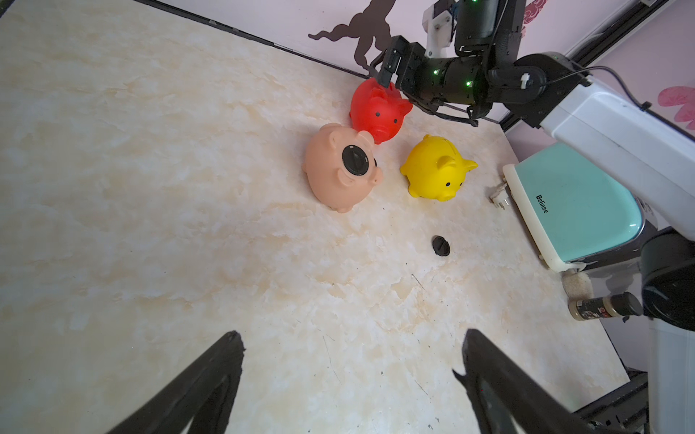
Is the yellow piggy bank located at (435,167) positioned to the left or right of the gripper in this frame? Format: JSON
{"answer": "right"}
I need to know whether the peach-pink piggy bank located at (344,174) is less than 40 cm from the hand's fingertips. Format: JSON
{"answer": true}
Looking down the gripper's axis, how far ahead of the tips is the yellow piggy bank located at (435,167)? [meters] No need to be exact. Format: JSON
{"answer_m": 0.35}
